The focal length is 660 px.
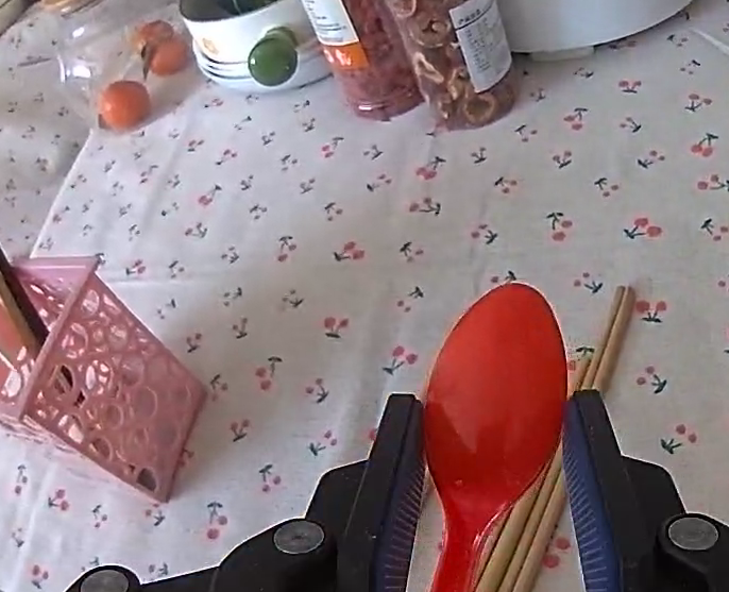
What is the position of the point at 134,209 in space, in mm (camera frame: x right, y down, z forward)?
(-163, -57, 437)

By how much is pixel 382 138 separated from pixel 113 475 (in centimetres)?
24.3

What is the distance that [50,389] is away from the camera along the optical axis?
23.8cm

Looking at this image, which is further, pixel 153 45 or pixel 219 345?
pixel 153 45

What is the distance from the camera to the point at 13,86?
2.001 ft

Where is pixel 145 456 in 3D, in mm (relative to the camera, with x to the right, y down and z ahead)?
(-104, 74, 287)

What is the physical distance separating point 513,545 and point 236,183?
0.283 metres

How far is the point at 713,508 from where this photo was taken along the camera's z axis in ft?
0.669

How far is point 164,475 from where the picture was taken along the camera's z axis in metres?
0.298

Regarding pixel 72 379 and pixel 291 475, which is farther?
pixel 291 475

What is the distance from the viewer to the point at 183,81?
20.42 inches

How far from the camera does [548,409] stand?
0.399 feet

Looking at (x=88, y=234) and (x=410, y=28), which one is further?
(x=88, y=234)

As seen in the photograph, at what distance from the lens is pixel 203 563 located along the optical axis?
0.271 meters

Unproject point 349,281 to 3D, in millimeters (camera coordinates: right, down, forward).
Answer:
(-8, -7, 332)

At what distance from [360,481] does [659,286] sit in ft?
0.705

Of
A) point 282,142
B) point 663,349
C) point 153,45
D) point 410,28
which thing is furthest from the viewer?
point 153,45

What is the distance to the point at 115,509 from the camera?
1.003 feet

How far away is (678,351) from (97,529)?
0.289m

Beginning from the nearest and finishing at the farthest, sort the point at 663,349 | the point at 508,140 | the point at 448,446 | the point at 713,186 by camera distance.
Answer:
the point at 448,446, the point at 663,349, the point at 713,186, the point at 508,140

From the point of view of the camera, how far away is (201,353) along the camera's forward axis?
34.2 centimetres

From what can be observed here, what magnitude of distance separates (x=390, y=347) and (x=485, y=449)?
0.604 feet

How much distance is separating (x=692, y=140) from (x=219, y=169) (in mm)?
295
